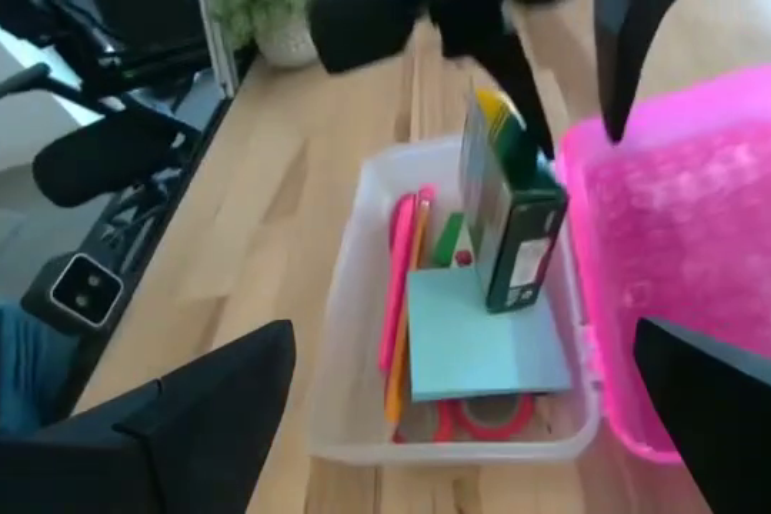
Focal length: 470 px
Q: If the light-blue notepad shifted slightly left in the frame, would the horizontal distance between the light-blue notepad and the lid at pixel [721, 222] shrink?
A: no
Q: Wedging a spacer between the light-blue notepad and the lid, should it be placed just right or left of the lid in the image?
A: left
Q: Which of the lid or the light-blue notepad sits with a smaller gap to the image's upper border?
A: the lid
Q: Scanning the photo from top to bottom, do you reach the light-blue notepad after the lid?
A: yes
